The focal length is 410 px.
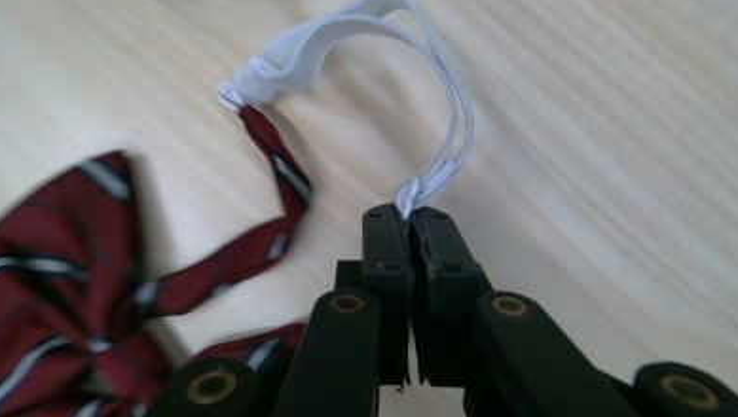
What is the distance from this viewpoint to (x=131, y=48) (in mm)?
141

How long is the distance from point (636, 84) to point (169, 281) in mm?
168

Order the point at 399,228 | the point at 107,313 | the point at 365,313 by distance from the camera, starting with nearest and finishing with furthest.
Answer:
1. the point at 365,313
2. the point at 399,228
3. the point at 107,313

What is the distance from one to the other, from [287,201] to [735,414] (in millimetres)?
114

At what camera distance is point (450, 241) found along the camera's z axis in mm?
88

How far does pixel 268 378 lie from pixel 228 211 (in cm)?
8.7

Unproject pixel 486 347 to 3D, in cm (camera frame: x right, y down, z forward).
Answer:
(1.9, 2.2, 6.7)

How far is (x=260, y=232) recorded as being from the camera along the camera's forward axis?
5.30 inches

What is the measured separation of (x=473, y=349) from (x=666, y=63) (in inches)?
5.04

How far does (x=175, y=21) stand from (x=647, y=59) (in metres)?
0.16

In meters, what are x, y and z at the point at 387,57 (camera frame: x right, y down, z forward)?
(0.006, -0.051, 0.140)

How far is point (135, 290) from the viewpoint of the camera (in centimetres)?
13.2

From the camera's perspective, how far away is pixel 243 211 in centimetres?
13.9

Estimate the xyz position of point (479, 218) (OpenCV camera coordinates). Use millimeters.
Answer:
(37, 3, 138)

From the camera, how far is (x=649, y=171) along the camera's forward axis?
13.8 cm

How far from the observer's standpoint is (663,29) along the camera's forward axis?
0.14 meters

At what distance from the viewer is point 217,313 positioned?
138mm

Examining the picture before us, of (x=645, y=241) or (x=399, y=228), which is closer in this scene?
(x=399, y=228)

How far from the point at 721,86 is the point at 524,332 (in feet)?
0.44

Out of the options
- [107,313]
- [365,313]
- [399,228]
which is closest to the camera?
[365,313]

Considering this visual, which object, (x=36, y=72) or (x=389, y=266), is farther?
(x=36, y=72)

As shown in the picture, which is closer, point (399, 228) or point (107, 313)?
point (399, 228)

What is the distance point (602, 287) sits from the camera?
0.450 ft
